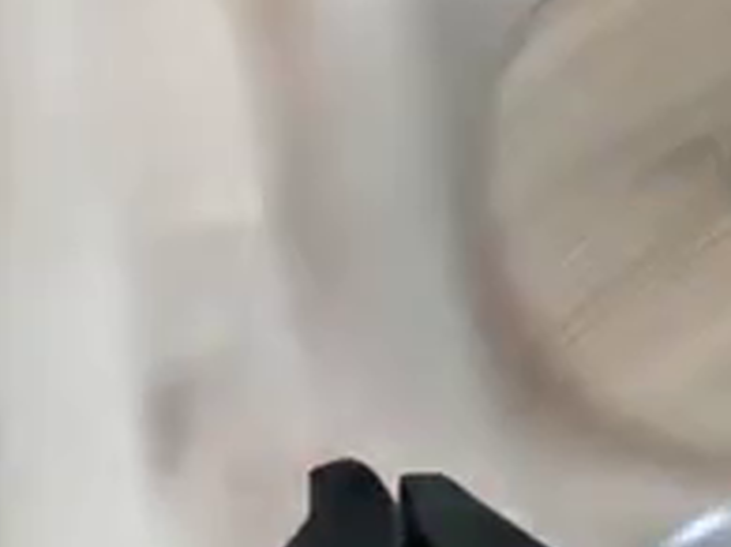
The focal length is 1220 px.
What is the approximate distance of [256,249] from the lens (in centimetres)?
32.6

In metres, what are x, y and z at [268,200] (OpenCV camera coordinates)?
(-0.027, -0.019, 0.329)

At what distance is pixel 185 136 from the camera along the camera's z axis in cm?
33.4

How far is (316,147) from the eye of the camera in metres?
0.332

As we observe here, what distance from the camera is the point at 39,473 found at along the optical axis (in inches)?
12.37

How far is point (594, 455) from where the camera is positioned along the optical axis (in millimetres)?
308

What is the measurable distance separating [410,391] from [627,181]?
0.261 feet

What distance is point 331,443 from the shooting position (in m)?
0.312

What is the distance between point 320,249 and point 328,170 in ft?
0.072

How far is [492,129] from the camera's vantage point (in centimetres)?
33.0

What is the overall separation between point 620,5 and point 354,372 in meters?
0.123

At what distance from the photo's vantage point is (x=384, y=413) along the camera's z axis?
313 millimetres

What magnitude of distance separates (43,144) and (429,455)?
5.38 inches

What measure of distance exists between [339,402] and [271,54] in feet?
0.325

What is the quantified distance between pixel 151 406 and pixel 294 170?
0.243 ft

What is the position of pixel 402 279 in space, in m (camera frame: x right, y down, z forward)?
(0.009, 0.002, 0.322)

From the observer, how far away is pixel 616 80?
33.2 cm

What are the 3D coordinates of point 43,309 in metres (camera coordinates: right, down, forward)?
(-0.088, 0.010, 0.324)
